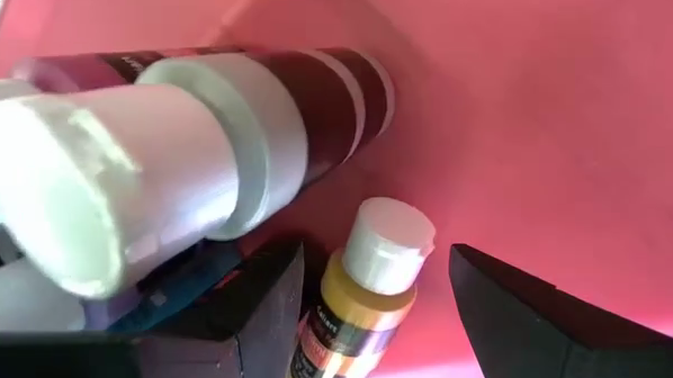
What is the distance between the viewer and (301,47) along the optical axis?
5.06 inches

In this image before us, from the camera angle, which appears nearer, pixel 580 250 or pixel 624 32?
pixel 624 32

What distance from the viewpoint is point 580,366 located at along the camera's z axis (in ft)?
0.179

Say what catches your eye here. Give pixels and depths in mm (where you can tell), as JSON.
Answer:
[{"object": "yellow white-capped paint bottle", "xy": [358, 307], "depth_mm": 109}, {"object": "dark brown bottle", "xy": [307, 95]}]

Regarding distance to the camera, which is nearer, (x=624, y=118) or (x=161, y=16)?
(x=624, y=118)

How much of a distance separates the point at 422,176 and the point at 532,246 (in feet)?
0.142

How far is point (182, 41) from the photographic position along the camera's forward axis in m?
0.146

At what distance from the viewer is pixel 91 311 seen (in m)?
0.096

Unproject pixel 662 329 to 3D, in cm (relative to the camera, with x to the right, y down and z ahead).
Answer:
(10.3, 4.4, 11.1)

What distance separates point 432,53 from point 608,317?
83 millimetres

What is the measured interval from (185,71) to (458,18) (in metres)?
0.080

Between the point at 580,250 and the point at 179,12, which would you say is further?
the point at 179,12

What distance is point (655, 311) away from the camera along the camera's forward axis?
0.110 m

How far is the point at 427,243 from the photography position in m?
0.105

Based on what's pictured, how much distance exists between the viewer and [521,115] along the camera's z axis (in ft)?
0.350

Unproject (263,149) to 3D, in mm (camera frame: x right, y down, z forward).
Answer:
(-12, -7, 62)

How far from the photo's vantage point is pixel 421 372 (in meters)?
0.160
